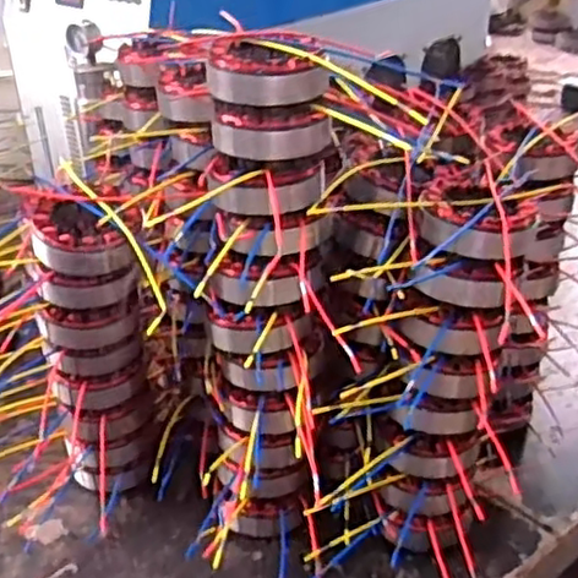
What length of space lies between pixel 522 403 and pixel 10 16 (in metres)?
0.89

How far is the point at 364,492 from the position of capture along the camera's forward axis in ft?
2.25

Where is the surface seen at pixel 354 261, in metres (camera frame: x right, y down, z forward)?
(0.055, -0.023, 0.682)

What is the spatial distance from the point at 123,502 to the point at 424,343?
0.34 metres

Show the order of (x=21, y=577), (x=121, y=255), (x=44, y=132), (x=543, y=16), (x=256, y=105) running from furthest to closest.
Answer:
(x=543, y=16) > (x=44, y=132) > (x=21, y=577) > (x=121, y=255) > (x=256, y=105)

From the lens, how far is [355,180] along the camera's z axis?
0.67m

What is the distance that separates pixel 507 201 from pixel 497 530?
297 mm

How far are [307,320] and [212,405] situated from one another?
11.5 cm

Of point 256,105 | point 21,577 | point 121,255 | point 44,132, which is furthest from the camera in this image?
point 44,132

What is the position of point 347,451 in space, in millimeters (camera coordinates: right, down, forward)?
(54, 151, 748)

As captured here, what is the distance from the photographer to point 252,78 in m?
0.56

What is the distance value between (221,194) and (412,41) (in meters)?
0.85

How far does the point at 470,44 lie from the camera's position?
4.676ft

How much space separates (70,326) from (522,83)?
39.51 inches

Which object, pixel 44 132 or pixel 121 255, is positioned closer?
pixel 121 255

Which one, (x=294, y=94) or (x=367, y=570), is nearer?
(x=294, y=94)

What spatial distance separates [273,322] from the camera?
0.61m

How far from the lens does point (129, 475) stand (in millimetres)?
757

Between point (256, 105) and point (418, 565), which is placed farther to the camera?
point (418, 565)

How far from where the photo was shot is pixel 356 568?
0.68 metres

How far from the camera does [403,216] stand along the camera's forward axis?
24.73 inches

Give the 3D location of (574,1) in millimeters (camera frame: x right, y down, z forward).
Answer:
(916, -920, 2619)

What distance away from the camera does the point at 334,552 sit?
0.67 m
